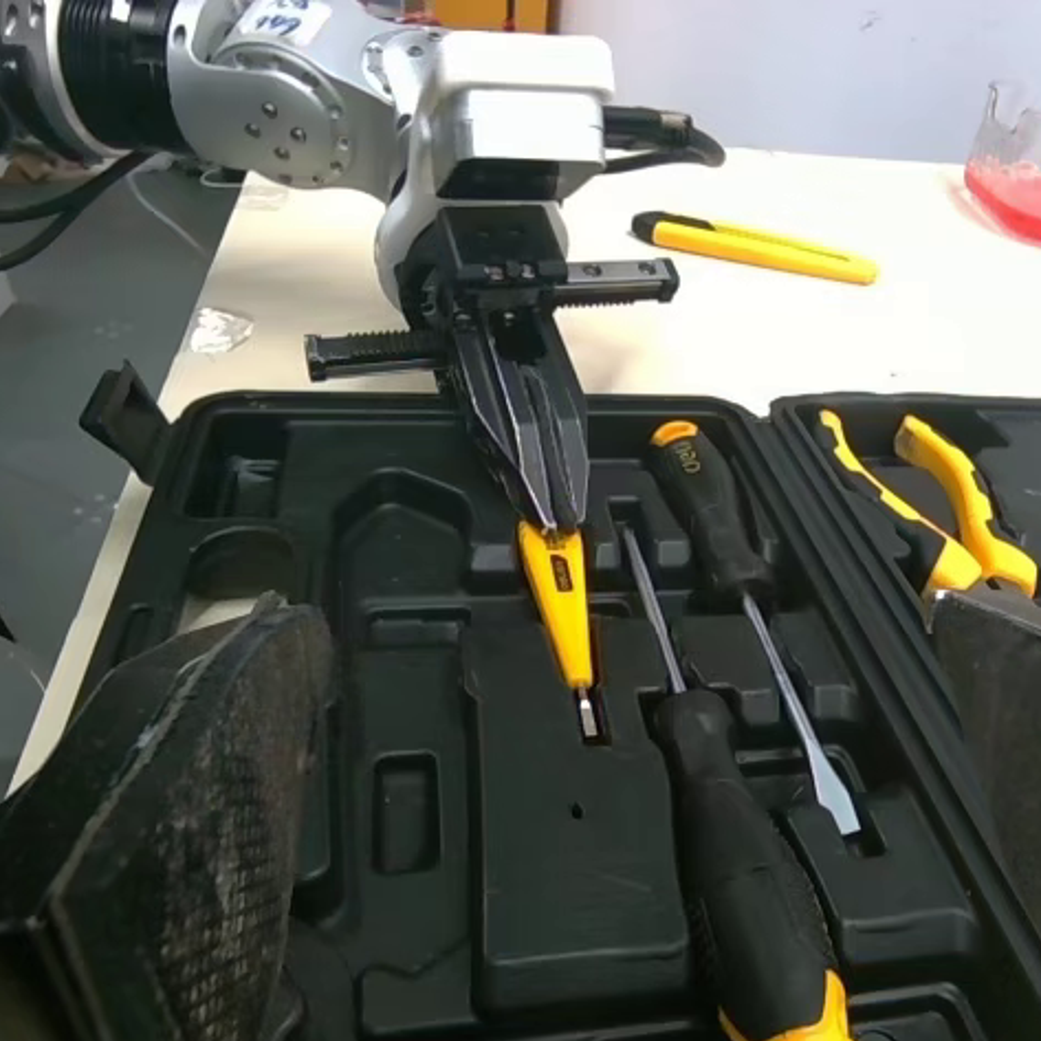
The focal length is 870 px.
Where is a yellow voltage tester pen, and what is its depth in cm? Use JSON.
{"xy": [661, 229], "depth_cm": 51.5}
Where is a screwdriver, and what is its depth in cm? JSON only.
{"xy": [687, 463], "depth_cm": 28.5}
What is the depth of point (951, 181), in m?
0.718
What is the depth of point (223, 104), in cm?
29.3
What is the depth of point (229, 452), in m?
0.285
